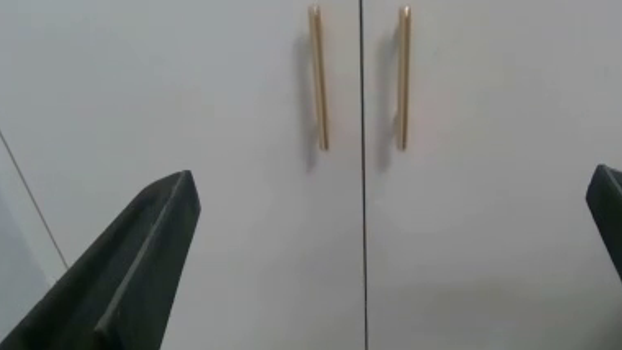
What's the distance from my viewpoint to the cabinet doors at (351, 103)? about 55.4 cm
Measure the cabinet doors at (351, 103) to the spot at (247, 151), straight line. about 13.0 cm
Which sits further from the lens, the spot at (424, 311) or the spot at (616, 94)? the spot at (424, 311)
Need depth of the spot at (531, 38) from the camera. about 49.5 cm
